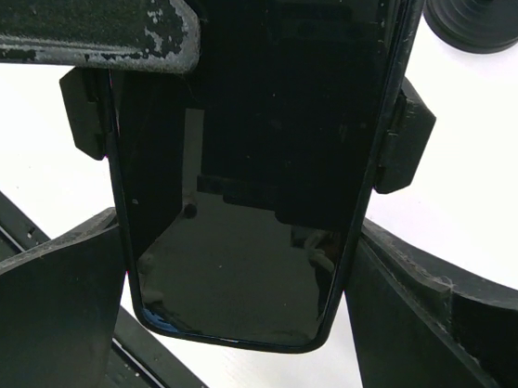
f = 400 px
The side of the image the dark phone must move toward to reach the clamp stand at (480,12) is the right.
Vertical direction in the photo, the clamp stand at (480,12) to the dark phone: down.
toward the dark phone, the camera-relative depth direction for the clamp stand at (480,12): closer
